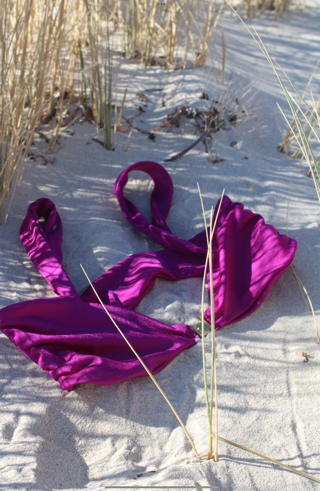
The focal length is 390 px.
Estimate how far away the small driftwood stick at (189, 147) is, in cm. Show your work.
Edges: (166, 161), (209, 130)
Real span ≈ 32.6 cm
Span in the image = √((209 − 166)² + (161 − 130)²) = 53 px
Distance = focal length × real span / span in the image = 390 × 32.6 / 53 = 239.9 cm
